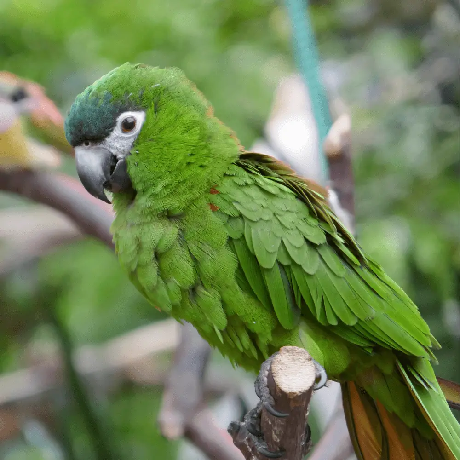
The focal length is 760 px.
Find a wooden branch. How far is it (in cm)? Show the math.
Location: (341, 166)
Opposite edges: (337, 118), (350, 230)
Apparent size = sqrt((350 - 337)^2 + (230 - 118)^2) = 113 px
True size ≈ 5.5 cm
Distance = focal length * true size / apparent size = 760 * 5.5 / 113 = 37.0 cm
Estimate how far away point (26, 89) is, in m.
0.384
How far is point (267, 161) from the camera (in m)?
0.296
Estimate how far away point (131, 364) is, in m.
0.551
